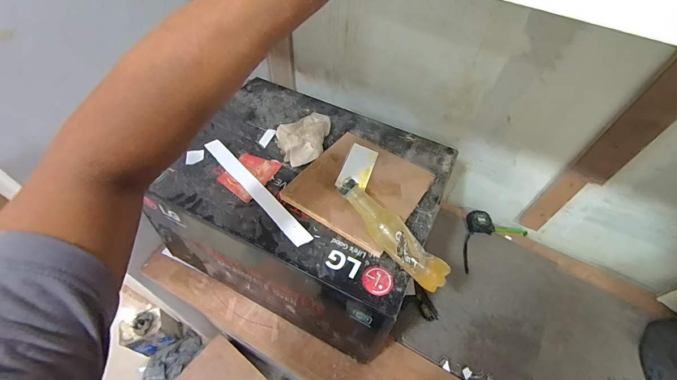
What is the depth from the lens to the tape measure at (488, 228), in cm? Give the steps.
Edge pixels: (465, 235), (527, 235)
Actual span across the view ≈ 17.6 cm
Span in the image = 527 − 465 = 62 px
Focal length ≈ 320 px
Depth = focal length × actual span ÷ span in the image = 320 × 17.6 ÷ 62 = 90.8 cm
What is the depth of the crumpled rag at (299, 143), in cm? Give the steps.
Edge pixels: (275, 142), (331, 121)
Actual span across the view ≈ 12.6 cm
Span in the image = √((331 − 275)² + (142 − 121)²) = 60 px
Depth = focal length × actual span ÷ span in the image = 320 × 12.6 ÷ 60 = 67.2 cm
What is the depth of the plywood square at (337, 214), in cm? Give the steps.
Edge pixels: (314, 160), (408, 217)
Actual span across the view ≈ 21.0 cm
Span in the image = √((408 − 314)² + (217 − 160)²) = 110 px
Depth = focal length × actual span ÷ span in the image = 320 × 21.0 ÷ 110 = 61.1 cm
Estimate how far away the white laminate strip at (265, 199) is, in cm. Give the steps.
Edge pixels: (209, 141), (306, 243)
Actual span across the view ≈ 26.4 cm
Span in the image = √((306 − 209)² + (243 − 141)²) = 141 px
Depth = focal length × actual span ÷ span in the image = 320 × 26.4 ÷ 141 = 59.9 cm
